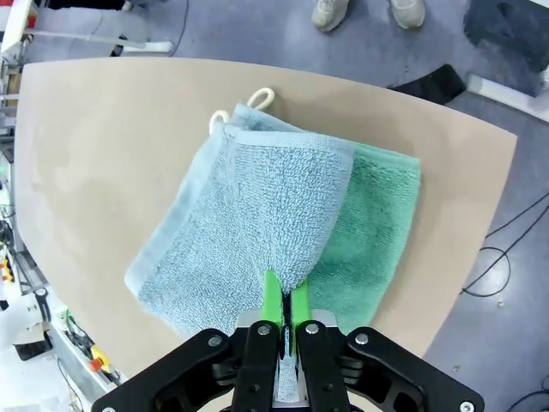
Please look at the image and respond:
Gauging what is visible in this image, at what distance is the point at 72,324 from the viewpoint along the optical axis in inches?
35.43

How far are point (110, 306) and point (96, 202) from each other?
0.646 feet

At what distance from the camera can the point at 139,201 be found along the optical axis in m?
0.395

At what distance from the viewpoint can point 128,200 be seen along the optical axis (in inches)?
16.13

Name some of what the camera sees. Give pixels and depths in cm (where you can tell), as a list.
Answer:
- mint green towel (373,231): 22.2 cm
- pale blue towel (249,215)

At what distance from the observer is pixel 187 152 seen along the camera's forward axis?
1.101 feet

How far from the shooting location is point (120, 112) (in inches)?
15.54

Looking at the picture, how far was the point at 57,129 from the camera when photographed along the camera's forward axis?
52.7 centimetres

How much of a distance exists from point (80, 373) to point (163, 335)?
0.987 meters

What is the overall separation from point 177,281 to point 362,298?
0.141 m

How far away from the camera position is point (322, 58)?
112.1cm

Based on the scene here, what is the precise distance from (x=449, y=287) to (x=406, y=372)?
0.172 m

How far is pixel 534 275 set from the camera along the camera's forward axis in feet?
2.734

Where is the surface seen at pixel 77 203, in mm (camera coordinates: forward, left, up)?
(506, 377, 19)

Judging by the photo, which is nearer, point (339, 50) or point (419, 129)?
point (419, 129)

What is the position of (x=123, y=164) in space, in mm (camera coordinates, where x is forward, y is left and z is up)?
(403, 217, 71)

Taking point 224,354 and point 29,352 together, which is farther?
point 29,352
